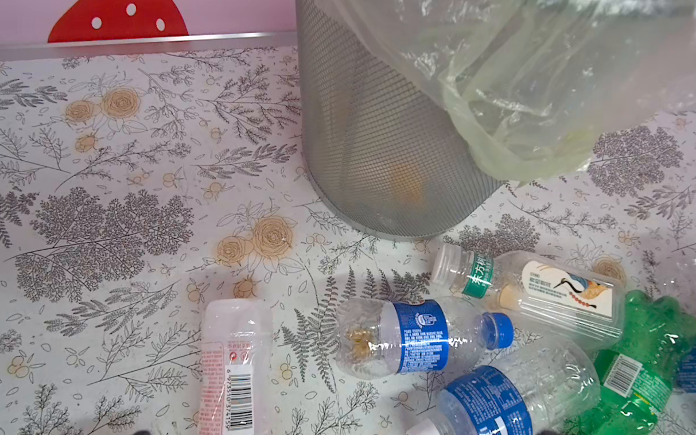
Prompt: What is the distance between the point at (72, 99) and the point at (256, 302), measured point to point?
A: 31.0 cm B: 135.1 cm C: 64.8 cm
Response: A: 31.0 cm

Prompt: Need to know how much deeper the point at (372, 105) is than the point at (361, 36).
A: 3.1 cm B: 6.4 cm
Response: B: 6.4 cm

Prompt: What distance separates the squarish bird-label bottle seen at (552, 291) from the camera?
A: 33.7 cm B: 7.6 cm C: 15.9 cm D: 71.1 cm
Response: A: 33.7 cm

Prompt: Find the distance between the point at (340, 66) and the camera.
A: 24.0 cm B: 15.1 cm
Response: A: 24.0 cm

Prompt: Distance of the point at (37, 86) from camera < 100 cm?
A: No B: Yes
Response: B: Yes

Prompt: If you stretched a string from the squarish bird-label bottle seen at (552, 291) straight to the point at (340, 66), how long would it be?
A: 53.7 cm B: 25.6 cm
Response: B: 25.6 cm

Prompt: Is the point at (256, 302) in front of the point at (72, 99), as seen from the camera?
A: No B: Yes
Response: B: Yes

